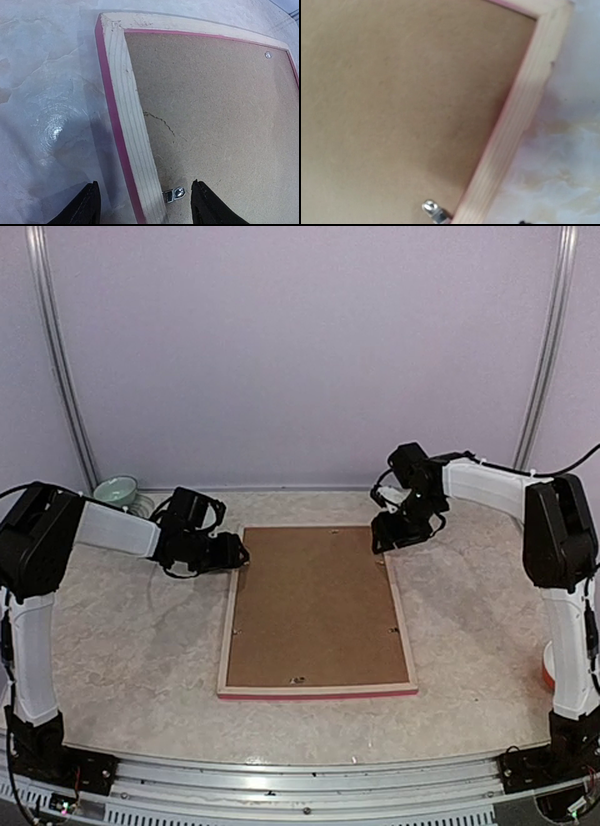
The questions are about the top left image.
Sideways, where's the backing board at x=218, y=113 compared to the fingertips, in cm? Looks like 6.1 centimetres right.
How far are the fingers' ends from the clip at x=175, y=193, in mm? 26 millimetres from the fingertips.
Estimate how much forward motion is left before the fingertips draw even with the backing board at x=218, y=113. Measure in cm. That'd be 5.8 centimetres.
